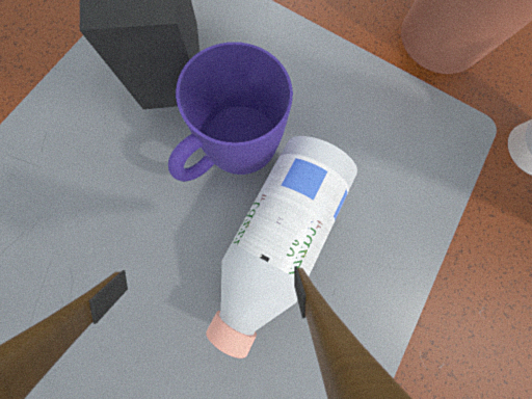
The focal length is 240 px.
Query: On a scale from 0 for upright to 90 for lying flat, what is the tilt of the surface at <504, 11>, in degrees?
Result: 2
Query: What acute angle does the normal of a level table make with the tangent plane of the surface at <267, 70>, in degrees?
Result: 1
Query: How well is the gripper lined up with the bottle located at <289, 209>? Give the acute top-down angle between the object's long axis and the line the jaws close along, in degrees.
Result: 61
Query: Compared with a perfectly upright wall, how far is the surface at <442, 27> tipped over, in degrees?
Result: 3
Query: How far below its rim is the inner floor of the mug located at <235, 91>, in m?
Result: 0.06
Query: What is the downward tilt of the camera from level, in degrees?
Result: 78
